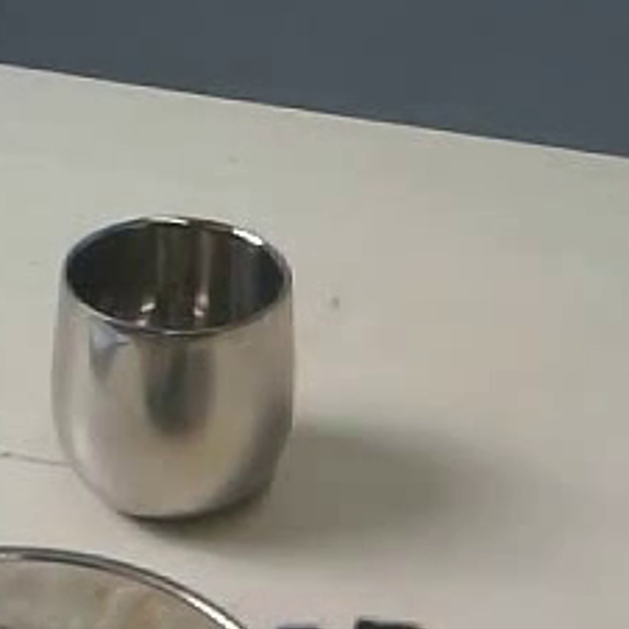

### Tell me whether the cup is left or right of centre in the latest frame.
left

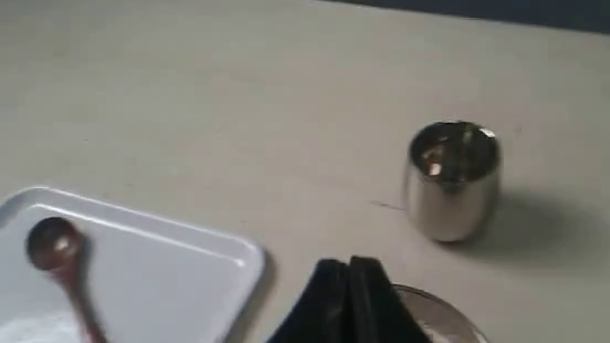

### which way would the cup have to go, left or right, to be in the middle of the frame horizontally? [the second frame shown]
left

